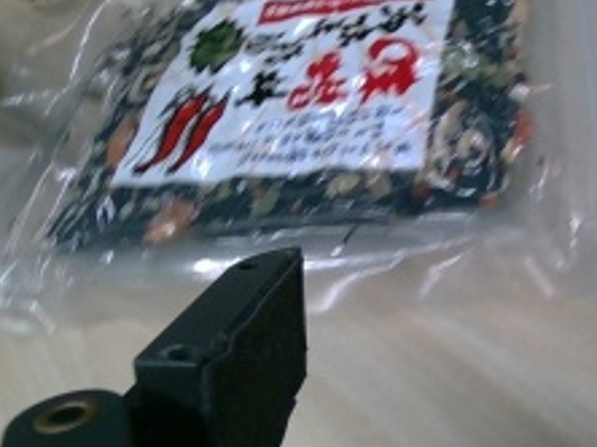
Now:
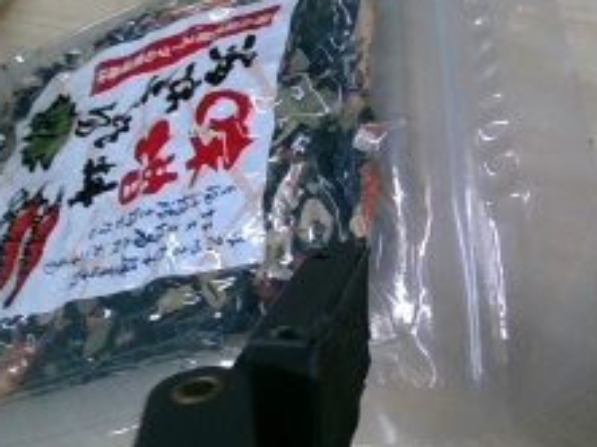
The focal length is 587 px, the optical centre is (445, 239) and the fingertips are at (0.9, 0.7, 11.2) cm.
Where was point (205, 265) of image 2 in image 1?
[372, 163]
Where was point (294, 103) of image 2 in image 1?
[457, 59]
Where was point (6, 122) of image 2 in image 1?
[168, 33]
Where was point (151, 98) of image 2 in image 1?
[322, 34]
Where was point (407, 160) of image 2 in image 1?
[553, 113]
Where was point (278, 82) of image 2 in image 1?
[444, 41]
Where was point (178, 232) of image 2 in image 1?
[348, 136]
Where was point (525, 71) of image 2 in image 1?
out of view
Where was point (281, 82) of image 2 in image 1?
[446, 41]
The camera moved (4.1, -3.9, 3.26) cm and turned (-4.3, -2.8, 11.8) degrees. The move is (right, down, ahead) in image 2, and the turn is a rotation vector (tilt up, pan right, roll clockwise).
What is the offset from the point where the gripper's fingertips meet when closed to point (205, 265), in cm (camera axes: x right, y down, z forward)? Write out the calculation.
In image 1: (372, 163)
Lens distortion: small
Without the rotation = (372, 163) rotated by (4.3, 2.8, -11.8) degrees = (382, 132)
Disparity in x = 382 - 205 = 177 px
Pixels from centre = 382 - 445 = -63 px
Depth = (focal length · move right - pixels from centre · move ahead) / disparity = (587 · 4.1 - (-63) · 3.26) / 177 = (2406.7 - (-205.38)) / 177 = 2612.08 / 177 = 14.8 cm
Right of the camera = (x - centre x) · depth / focal length = (205 - 445) · 14.8 / 587 = -6.1 cm
Down from the camera = (y - centre y) · depth / focal length = (265 - 239) · 14.8 / 587 = 0.7 cm
From the fingertips = (right, down, depth) - fingertips = (-6.1, 0.7, 14.8) - (0.9, 0.7, 11.2) = (-7.0, 0.0, 3.6) cm
Between the fingers? no
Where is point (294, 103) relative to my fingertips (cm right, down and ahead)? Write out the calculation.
In image 1: (457, 59)
Lens distortion: small
Without the rotation = (457, 59) rotated by (4.3, 2.8, -11.8) degrees = (444, 8)
Disparity in x = 444 - 294 = 150 px
Pixels from centre = 444 - 445 = -1 px
Depth = (focal length · move right - pixels from centre · move ahead) / disparity = (587 · 4.1 - (-1) · 3.26) / 150 = (2406.7 - (-3.26)) / 150 = 2409.96 / 150 = 16.1 cm
Right of the camera = (x - centre x) · depth / focal length = (294 - 445) · 16.1 / 587 = -4.1 cm
Down from the camera = (y - centre y) · depth / focal length = (103 - 239) · 16.1 / 587 = -3.7 cm
From the fingertips = (right, down, depth) - fingertips = (-4.1, -3.7, 16.1) - (0.9, 0.7, 11.2) = (-5.0, -4.4, 4.9) cm
Between the fingers? no
